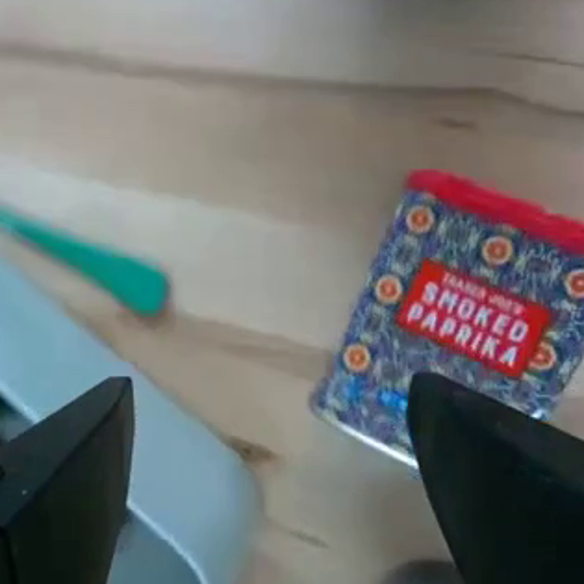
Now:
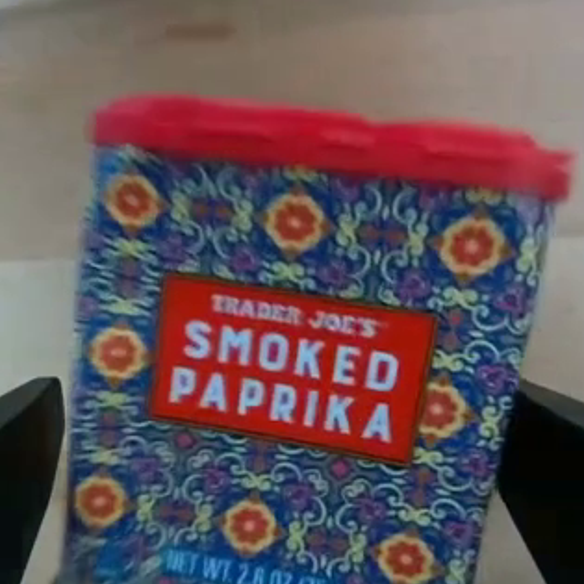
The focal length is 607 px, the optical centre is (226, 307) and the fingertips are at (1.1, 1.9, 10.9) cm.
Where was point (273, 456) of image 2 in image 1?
[450, 358]
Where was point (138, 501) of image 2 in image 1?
[376, 363]
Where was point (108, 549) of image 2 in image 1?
[354, 382]
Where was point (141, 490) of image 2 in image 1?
[379, 358]
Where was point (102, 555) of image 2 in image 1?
[350, 384]
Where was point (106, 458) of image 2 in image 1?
[367, 338]
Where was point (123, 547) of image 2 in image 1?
[361, 383]
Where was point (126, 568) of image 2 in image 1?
[360, 394]
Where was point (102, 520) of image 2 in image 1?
[356, 367]
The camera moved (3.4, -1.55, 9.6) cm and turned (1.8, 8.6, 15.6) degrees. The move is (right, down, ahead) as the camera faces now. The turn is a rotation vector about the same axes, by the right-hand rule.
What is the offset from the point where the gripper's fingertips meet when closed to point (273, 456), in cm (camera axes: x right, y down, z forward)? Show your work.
In image 1: (450, 358)
Lens distortion: small
Corrected for the turn = (450, 358) rotated by (-1.8, -8.6, -15.6) degrees = (360, 327)
Disparity in y = 327 - 456 = -129 px
Pixels from centre = 327 - 307 = 20 px
Depth = (focal length * move down - pixels from centre * move ahead) / disparity = (607 * (-1.55) - 20 * 9.6) / (-129) = (-940.85 - 192) / (-129) = -1132.85 / (-129) = 8.8 cm
Right of the camera = (x - centre x) * depth / focal length = (273 - 226) * 8.8 / 607 = 0.7 cm
Down from the camera = (y - centre y) * depth / focal length = (456 - 307) * 8.8 / 607 = 2.2 cm
Offset = (right, down, depth) - fingertips = (0.7, 2.2, 8.8) - (1.1, 1.9, 10.9) = (-0.4, 0.3, -2.1) cm
Would the fingertips close on that exact spot? yes
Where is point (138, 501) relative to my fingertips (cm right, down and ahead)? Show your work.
In image 1: (376, 363)
Lens distortion: small
Corrected for the turn = (376, 363) rotated by (-1.8, -8.6, -15.6) degrees = (295, 351)
Disparity in x = 295 - 138 = 157 px
Pixels from centre = 295 - 226 = 69 px
Depth = (focal length * move right - pixels from centre * move ahead) / disparity = (607 * 3.4 - 69 * 9.6) / 157 = (2063.8 - 662.4) / 157 = 1401.4 / 157 = 8.9 cm
Right of the camera = (x - centre x) * depth / focal length = (138 - 226) * 8.9 / 607 = -1.3 cm
Down from the camera = (y - centre y) * depth / focal length = (501 - 307) * 8.9 / 607 = 2.8 cm
Offset = (right, down, depth) - fingertips = (-1.3, 2.8, 8.9) - (1.1, 1.9, 10.9) = (-2.4, 0.9, -2.0) cm
Would the fingertips close on that exact spot? maybe
